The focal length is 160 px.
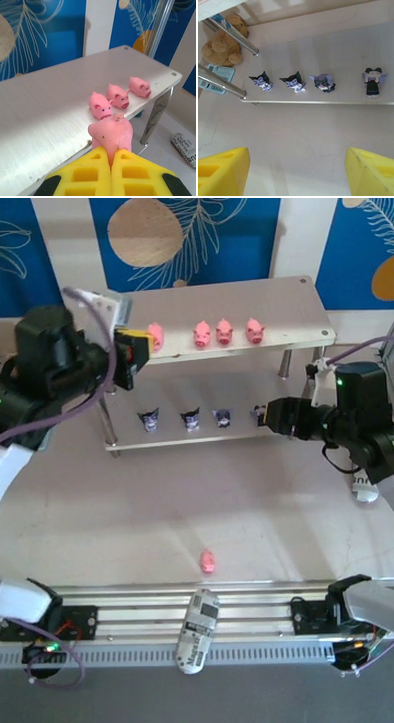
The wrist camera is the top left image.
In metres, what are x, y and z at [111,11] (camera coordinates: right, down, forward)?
(0.049, -0.309, 0.565)

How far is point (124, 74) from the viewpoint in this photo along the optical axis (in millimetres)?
361

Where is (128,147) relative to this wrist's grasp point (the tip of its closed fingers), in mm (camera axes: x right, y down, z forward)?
(10, -4, 4)

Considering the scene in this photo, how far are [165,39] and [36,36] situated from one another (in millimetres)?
582

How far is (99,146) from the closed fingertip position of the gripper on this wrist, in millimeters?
10

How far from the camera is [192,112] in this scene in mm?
750

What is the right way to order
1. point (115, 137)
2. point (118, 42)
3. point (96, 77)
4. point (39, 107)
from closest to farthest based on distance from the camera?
1. point (115, 137)
2. point (39, 107)
3. point (96, 77)
4. point (118, 42)

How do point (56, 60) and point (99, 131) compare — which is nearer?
point (99, 131)

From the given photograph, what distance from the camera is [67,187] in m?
0.06

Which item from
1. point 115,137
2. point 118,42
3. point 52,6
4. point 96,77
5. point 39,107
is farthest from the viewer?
point 118,42

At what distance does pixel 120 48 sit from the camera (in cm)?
46.4

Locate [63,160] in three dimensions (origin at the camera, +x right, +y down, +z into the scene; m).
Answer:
(-0.042, 0.077, 0.199)

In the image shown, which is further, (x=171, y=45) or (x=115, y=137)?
(x=171, y=45)

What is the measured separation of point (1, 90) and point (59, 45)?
0.30 m

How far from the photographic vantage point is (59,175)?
6.4cm

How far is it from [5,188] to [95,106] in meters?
0.14

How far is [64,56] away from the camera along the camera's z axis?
0.57 meters

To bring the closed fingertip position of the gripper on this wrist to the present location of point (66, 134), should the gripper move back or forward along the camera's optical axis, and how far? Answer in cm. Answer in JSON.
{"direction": "forward", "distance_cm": 13.5}

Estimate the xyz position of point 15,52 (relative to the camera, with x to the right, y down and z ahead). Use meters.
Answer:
(-0.231, -0.130, 0.466)

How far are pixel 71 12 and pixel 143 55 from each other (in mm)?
253

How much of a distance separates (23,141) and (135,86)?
20.4cm

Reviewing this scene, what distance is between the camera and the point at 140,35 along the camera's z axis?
732 mm

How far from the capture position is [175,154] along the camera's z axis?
2.027 feet

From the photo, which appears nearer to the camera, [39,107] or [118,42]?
[39,107]

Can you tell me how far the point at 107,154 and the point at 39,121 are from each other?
18.1 cm

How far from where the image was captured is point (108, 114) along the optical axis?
0.24 m

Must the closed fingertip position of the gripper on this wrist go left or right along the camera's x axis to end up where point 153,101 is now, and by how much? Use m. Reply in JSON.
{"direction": "right", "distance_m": 0.103}
